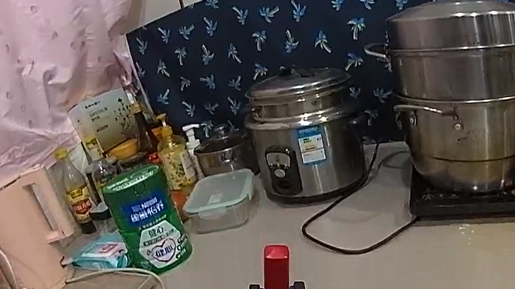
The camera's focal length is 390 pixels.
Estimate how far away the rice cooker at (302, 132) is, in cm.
82.9
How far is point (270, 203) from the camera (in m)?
0.90
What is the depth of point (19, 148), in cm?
79.3
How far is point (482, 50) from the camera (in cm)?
49.4
